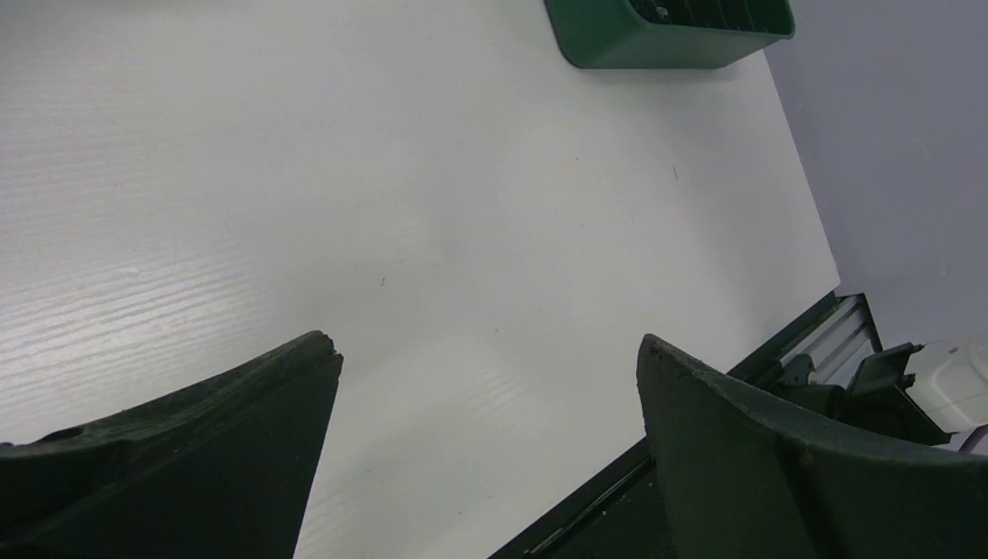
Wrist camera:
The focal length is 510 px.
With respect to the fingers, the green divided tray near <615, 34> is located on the right.
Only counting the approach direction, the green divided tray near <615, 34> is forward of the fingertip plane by 350 mm.
